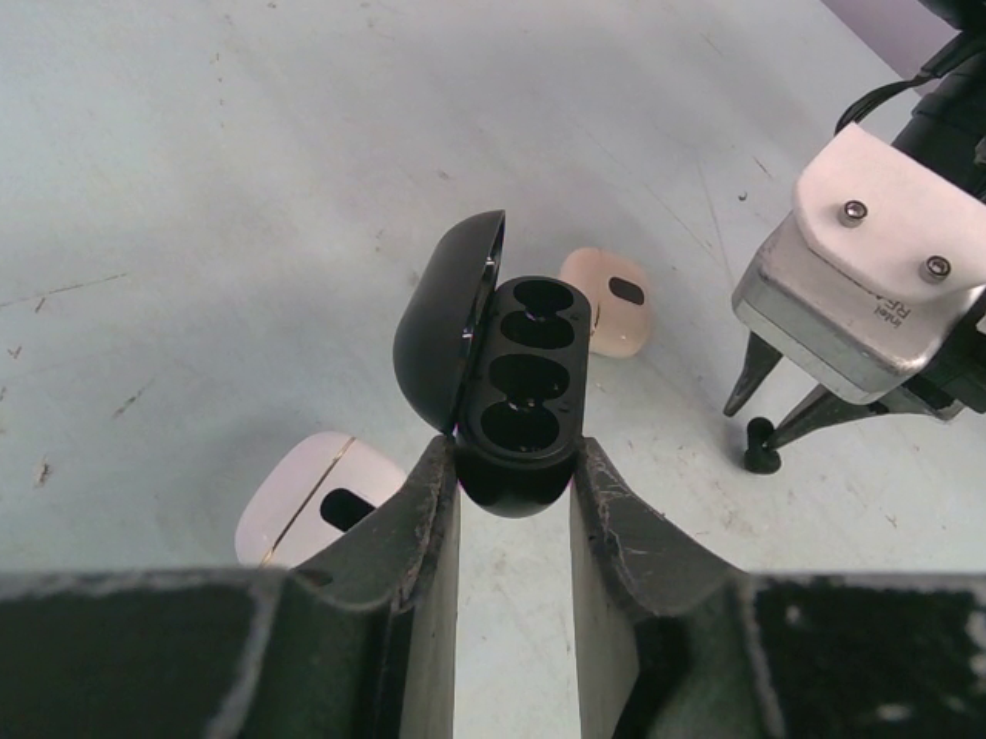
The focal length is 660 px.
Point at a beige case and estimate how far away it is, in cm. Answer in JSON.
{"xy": [600, 273], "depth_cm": 30.1}
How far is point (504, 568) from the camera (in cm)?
23.7
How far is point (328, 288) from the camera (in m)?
0.27
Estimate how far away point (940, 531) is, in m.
0.33
